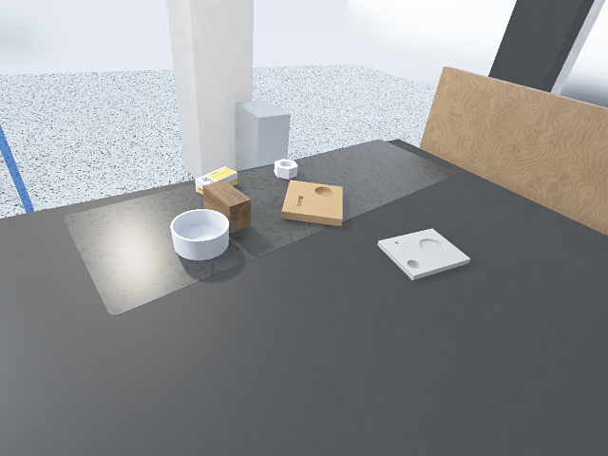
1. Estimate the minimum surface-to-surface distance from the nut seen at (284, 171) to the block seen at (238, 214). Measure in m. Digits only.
0.135
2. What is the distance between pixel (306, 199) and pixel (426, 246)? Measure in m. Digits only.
0.197
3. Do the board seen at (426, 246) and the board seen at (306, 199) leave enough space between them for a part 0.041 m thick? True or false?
true
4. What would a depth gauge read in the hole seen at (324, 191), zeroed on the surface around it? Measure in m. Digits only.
0.008
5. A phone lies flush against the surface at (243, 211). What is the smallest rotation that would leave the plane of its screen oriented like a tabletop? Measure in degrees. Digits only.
90
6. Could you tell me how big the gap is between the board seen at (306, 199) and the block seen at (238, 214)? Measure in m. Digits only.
0.051
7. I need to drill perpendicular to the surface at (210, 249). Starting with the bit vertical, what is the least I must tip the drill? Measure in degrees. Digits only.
88
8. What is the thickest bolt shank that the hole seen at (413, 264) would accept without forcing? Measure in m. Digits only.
0.017
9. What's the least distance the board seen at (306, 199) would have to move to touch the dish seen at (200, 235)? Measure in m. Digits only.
0.092
